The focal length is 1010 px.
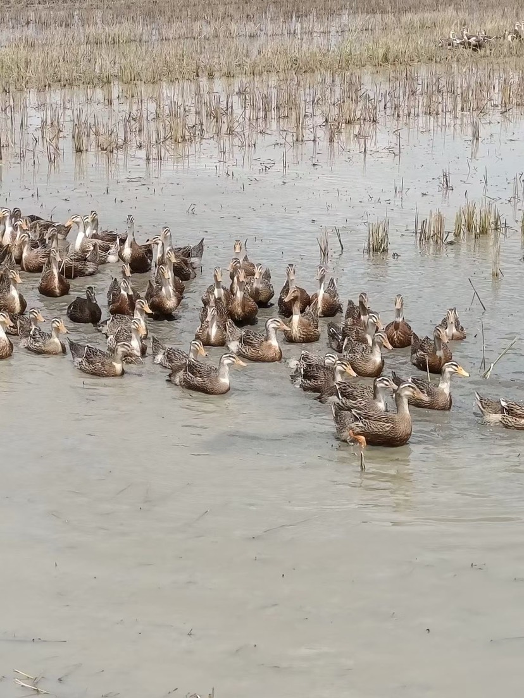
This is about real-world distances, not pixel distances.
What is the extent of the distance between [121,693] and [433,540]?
210cm

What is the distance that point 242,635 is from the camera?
15.7 ft

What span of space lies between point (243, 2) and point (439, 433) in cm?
3078

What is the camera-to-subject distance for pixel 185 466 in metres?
6.78

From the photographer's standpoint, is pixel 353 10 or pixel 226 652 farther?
pixel 353 10

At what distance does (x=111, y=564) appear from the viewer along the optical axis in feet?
17.8

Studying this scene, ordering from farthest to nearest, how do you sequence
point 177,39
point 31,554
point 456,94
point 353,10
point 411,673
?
point 353,10 → point 177,39 → point 456,94 → point 31,554 → point 411,673

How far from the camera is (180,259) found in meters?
11.1

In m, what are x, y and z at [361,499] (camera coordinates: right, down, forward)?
(0.62, 0.94, 6.31)

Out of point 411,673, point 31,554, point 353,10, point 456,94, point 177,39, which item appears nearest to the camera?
point 411,673

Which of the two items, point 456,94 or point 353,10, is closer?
point 456,94

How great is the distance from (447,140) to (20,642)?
1391 cm

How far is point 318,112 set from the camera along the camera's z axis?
1883cm

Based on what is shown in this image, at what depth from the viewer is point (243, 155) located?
1631 cm

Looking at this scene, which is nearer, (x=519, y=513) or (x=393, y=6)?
(x=519, y=513)

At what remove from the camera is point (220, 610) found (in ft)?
16.4

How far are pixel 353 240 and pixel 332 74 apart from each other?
34.9ft

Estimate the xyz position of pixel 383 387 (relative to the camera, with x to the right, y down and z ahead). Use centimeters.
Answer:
(94, 30, 785)

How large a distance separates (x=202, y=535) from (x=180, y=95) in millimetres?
15662

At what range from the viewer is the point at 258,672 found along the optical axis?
450cm

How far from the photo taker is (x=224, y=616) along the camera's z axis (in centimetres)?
494

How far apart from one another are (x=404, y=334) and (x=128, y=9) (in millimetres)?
26824

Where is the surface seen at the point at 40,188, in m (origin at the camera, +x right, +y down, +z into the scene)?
(-3.23, -2.35, 14.75)
